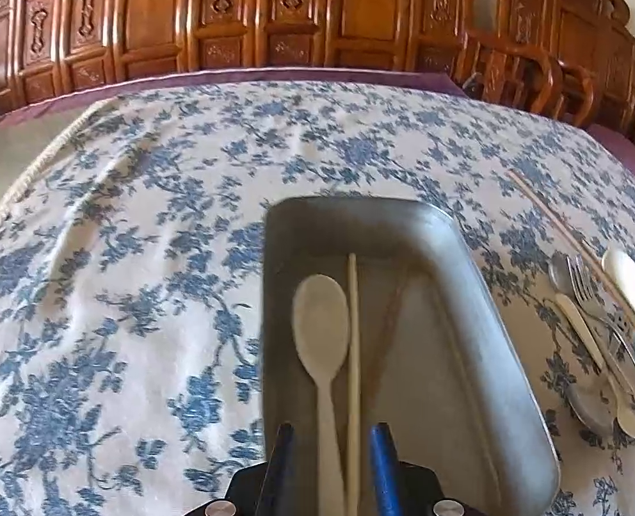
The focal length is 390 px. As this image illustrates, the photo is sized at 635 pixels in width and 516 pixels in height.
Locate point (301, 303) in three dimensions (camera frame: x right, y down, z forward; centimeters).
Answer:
(-1.0, 2.6, 23.0)

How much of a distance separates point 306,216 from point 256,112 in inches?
12.89

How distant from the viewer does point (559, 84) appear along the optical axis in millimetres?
713

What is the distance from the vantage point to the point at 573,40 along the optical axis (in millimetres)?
1129

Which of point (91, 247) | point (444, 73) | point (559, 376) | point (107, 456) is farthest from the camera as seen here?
point (444, 73)

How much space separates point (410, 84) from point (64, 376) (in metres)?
1.15

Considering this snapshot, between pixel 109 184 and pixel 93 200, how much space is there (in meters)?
0.03

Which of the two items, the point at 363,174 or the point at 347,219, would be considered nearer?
the point at 347,219

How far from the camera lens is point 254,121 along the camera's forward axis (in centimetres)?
50.0

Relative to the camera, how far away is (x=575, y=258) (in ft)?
1.08

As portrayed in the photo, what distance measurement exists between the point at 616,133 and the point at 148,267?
167.2cm

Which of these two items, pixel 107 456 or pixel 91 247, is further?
pixel 91 247

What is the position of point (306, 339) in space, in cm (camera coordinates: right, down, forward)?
(-0.6, 4.6, 21.9)

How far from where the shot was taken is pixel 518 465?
15.5 cm

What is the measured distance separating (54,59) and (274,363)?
152.6cm

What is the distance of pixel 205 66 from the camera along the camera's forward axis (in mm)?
1188

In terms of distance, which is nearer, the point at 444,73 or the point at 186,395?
the point at 186,395

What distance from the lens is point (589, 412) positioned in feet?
0.65

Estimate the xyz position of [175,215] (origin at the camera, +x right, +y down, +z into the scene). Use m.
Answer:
(-0.124, -0.041, 0.333)

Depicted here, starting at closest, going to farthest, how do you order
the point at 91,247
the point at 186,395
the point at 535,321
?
the point at 186,395
the point at 535,321
the point at 91,247

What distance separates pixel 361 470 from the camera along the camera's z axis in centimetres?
17.5

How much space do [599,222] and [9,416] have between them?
1.976 feet

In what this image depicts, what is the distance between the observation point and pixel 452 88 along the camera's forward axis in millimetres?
1107
